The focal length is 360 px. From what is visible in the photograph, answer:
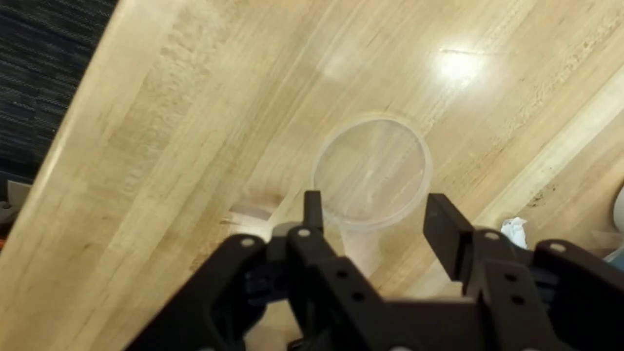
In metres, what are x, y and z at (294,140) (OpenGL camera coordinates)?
(-0.011, 0.022, -0.220)

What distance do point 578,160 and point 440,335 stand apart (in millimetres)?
242

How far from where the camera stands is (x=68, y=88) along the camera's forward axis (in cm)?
109.0

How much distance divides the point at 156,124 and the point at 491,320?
0.190m

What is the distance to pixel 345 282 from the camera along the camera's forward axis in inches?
3.59

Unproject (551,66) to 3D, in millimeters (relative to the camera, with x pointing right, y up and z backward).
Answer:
(148, 68, -221)

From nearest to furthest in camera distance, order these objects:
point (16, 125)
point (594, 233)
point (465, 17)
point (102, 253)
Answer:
1. point (465, 17)
2. point (102, 253)
3. point (594, 233)
4. point (16, 125)

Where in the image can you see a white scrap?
(515,231)

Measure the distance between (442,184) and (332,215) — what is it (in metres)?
0.080

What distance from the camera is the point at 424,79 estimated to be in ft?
0.701

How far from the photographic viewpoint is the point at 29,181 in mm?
1116

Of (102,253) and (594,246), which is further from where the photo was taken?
(594,246)

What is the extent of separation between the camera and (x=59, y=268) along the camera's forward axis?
0.778 feet

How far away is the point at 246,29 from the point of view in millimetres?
189

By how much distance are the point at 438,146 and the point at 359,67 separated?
0.251ft

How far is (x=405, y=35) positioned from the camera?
20.1 centimetres

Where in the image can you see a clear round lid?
(373,168)

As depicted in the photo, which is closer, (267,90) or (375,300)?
(375,300)

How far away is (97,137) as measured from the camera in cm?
20.4
